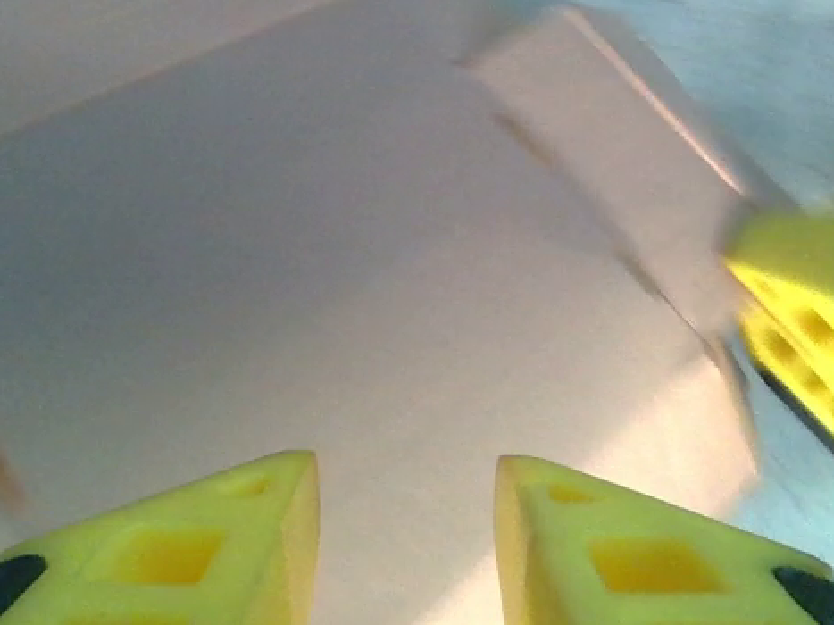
- the box located at [354, 229] camera distance (meters): 0.19
- the box located at [354, 229] side relative to gripper (left/right): left
